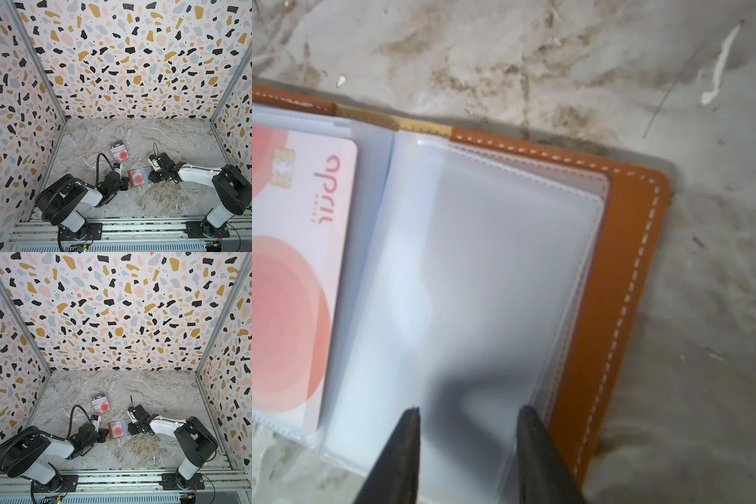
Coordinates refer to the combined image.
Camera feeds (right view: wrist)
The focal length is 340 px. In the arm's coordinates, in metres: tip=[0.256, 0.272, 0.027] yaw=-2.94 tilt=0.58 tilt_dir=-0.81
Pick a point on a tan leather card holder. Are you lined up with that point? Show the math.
Tan leather card holder: pixel (627, 274)
Spot straight below the gripper: (468, 421)
Gap right in the image ~ 0.042 m
Gap up in the image ~ 0.040 m
Image right, in the arm's axes = (cos(yaw), sin(yaw)) = (cos(-2.94), sin(-2.94)) = (-0.980, -0.200)
Image up, in the arm's axes = (-sin(yaw), cos(yaw)) = (0.200, -0.980)
Move = gap right * image right + gap up * image up = 0.042 * (-0.980, -0.200) + 0.040 * (0.200, -0.980) = (-0.033, -0.048) m
Target = tip + move = (0.256, 0.272) + (-0.033, -0.048) = (0.223, 0.224) m
Length of the move = sqrt((-0.033)**2 + (-0.048)**2) = 0.058 m
Lined up (within 0.02 m)? 0.058 >= 0.02, so no
